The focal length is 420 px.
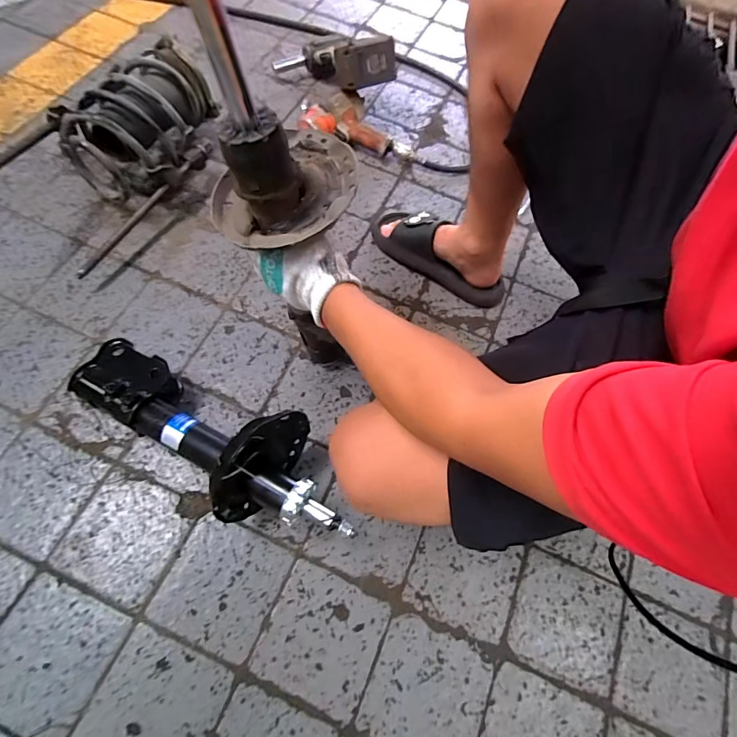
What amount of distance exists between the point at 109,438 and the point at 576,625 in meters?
0.753

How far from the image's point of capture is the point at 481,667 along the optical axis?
576 mm

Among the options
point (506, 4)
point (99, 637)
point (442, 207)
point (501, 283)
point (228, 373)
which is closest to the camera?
point (506, 4)

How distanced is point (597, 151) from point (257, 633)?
28.12 inches

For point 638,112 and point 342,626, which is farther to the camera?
point 342,626

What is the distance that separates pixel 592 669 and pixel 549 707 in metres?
0.081

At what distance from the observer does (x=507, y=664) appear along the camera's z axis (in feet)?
1.913

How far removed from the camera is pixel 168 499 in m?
0.627

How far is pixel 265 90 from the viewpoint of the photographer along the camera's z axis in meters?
1.033

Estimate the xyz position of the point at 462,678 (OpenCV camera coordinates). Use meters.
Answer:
(0.126, 0.418, 0.570)

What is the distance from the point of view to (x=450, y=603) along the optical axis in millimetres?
604

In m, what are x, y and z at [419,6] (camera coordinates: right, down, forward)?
(0.149, -1.053, 1.228)

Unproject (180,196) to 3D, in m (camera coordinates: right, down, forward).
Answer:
(-0.390, -0.357, 0.877)

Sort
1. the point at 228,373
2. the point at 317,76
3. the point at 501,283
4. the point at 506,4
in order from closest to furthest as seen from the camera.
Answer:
1. the point at 506,4
2. the point at 228,373
3. the point at 501,283
4. the point at 317,76

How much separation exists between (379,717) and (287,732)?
117mm

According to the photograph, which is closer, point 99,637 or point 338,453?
point 338,453

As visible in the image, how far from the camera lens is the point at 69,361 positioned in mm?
709

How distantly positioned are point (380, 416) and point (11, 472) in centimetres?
59.0

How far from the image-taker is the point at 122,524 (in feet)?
1.993

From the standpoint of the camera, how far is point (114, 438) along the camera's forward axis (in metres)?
0.662

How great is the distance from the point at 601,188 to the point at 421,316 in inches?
15.14

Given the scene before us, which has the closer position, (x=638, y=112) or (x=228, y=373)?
(x=638, y=112)

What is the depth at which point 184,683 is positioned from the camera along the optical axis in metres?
0.539
